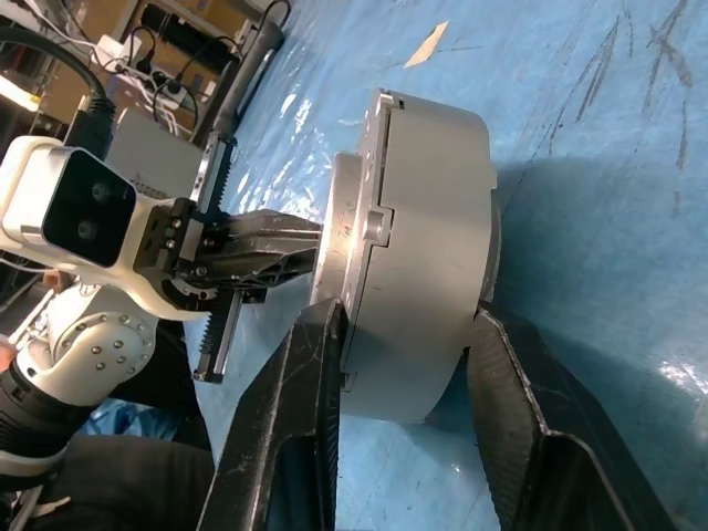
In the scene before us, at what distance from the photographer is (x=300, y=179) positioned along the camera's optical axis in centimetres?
34.7

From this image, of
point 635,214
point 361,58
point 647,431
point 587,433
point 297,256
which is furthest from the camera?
point 361,58

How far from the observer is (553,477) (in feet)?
0.206

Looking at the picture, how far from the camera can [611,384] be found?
9.5 cm

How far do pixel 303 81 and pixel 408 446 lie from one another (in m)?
0.434

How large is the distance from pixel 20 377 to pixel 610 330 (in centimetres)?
31.5

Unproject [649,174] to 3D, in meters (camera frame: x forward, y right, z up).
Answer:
(0.106, 0.074, 0.023)

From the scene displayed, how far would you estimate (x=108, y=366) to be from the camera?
269mm

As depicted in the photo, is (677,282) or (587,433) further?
(677,282)

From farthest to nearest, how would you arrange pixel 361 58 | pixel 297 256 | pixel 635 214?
pixel 361 58, pixel 297 256, pixel 635 214

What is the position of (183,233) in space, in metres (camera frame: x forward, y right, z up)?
(0.192, -0.073, 0.015)

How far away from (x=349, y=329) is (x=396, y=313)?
0.010 meters

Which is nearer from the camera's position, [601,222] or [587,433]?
[587,433]

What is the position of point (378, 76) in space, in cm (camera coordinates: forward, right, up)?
(28.9, 2.0, 12.8)

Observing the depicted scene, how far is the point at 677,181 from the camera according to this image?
0.100 meters

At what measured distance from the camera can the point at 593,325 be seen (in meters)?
0.103

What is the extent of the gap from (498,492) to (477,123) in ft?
0.267

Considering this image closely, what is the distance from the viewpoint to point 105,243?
18.7 cm

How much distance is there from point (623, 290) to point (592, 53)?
0.085 meters

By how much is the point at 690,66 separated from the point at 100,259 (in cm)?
21.4

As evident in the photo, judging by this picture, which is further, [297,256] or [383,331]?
[297,256]

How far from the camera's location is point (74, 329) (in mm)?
252

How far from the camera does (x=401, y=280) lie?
0.292 feet
